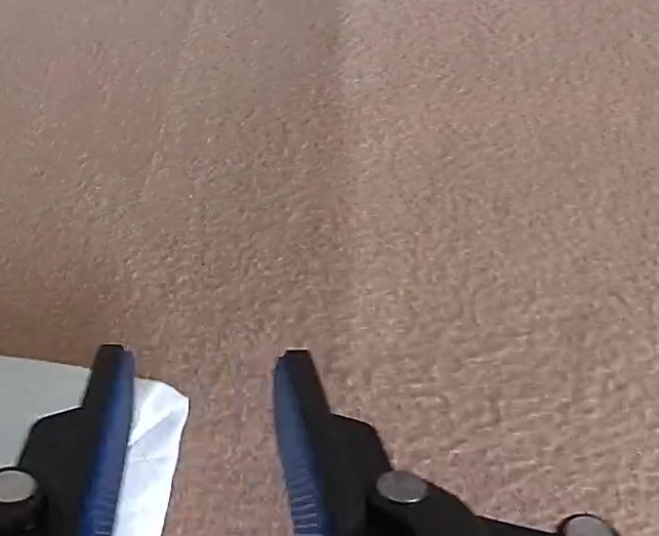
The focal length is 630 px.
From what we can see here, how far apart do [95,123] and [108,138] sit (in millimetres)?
11

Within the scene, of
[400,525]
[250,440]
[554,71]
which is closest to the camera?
[400,525]

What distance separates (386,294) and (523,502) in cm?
6.7

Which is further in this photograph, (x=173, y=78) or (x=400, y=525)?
(x=173, y=78)

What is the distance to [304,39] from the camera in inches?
8.74

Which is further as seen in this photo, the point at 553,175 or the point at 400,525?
the point at 553,175

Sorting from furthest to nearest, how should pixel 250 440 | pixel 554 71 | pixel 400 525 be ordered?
pixel 554 71
pixel 250 440
pixel 400 525

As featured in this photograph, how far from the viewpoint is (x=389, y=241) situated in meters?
0.180

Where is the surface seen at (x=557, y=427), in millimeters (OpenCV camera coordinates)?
(59, 40, 151)

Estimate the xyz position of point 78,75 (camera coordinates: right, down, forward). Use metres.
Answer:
(-0.100, -0.079, 0.235)

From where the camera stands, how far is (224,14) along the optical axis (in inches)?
9.33

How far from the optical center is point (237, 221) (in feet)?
0.628

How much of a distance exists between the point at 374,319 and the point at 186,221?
68mm

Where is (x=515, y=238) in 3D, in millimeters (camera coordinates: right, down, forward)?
(53, -8, 175)

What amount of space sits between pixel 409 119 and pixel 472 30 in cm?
4.8

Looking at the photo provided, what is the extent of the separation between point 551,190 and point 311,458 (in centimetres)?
12.0

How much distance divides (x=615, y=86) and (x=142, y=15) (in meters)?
0.189

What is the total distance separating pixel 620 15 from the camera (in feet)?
0.666

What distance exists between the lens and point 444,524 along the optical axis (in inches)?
3.16

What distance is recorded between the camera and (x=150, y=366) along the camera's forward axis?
17.6 cm

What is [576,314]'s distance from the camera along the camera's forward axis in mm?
162

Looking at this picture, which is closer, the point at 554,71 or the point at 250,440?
the point at 250,440

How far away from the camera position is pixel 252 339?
175 millimetres
